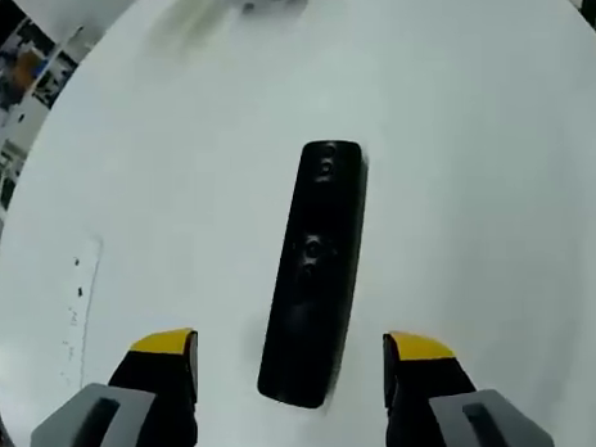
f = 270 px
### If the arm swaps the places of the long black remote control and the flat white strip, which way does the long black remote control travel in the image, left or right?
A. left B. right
A

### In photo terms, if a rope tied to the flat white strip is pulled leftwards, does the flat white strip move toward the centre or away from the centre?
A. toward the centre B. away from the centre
B

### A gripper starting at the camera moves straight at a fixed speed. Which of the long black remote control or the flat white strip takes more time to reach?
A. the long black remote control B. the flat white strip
B

